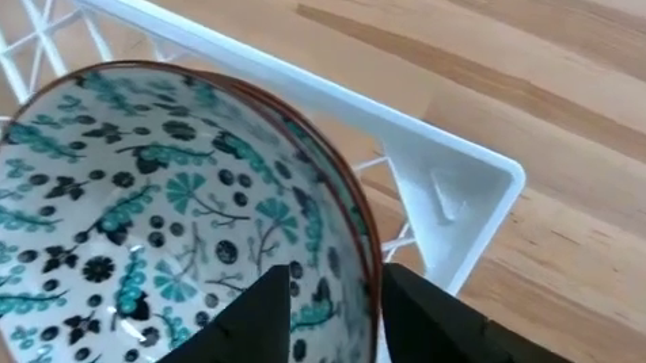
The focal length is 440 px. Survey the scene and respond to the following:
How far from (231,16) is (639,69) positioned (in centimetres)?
27.3

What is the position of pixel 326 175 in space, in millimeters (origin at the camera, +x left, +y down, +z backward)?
(-1, -1, -117)

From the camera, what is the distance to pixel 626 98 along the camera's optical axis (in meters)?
0.292

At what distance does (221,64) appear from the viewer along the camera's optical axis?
0.178 meters

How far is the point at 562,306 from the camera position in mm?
319

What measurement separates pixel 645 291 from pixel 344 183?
298mm

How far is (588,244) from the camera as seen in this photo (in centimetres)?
31.0

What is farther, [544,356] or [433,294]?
[433,294]

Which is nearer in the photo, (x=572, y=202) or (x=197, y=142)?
(x=197, y=142)

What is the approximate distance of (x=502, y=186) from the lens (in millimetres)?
163

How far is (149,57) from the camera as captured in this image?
340 mm

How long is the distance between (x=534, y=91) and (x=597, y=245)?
115mm

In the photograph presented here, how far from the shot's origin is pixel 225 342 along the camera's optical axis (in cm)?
6.4

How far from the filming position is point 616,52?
0.289 meters

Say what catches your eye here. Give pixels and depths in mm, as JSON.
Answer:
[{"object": "patterned bowls", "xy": [162, 220], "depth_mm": 154}]

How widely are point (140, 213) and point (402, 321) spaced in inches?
4.12

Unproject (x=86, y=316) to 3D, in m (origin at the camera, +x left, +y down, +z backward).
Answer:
(0.082, 0.046, -0.144)

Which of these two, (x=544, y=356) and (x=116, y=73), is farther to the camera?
(x=116, y=73)
